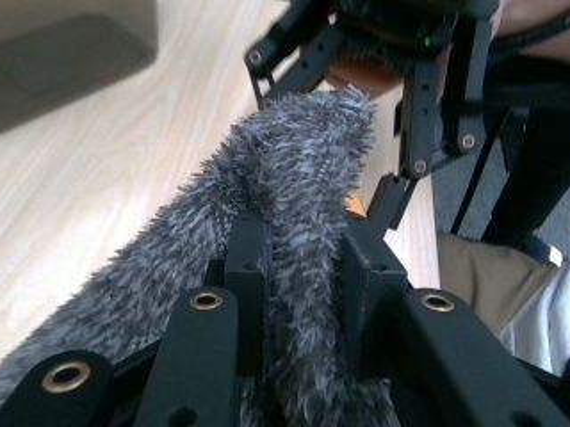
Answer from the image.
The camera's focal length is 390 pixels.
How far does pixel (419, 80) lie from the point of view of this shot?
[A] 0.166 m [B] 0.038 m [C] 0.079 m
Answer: A
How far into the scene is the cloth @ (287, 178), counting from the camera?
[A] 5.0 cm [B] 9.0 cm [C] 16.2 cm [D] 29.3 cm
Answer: B
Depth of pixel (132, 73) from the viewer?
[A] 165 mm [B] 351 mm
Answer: B
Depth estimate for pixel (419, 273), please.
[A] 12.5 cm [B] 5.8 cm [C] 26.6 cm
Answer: C
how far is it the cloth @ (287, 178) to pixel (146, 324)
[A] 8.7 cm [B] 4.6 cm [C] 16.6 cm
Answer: B
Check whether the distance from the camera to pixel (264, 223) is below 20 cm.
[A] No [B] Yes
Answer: B
